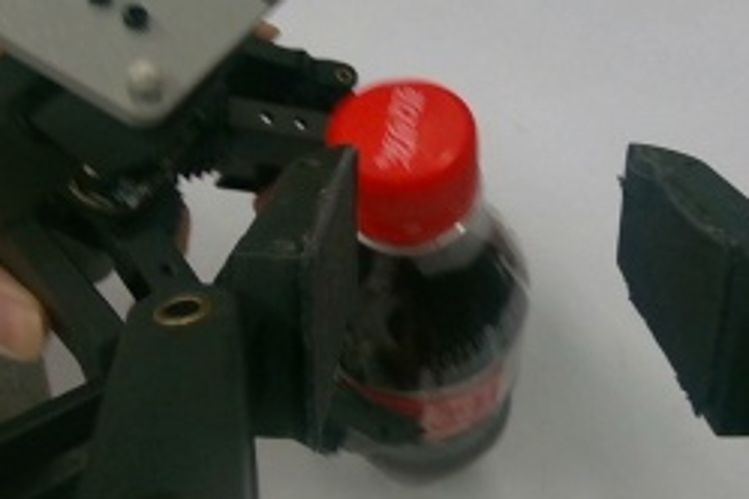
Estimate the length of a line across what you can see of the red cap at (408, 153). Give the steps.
Real size ≈ 3.6 cm
Endpoints: (383, 82), (440, 240)
Size in the image = √((440 − 383)² + (240 − 82)²) = 168 px
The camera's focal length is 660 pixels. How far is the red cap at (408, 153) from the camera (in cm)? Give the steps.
Distance = focal length × real size ÷ size in the image = 660 × 3.6 ÷ 168 = 14.1 cm
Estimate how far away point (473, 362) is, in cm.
16.1
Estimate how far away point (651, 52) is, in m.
0.393
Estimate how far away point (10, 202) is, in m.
0.140
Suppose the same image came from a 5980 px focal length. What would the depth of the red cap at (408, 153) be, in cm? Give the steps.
Distance = focal length × real size ÷ size in the image = 5980 × 3.6 ÷ 168 = 128.1 cm
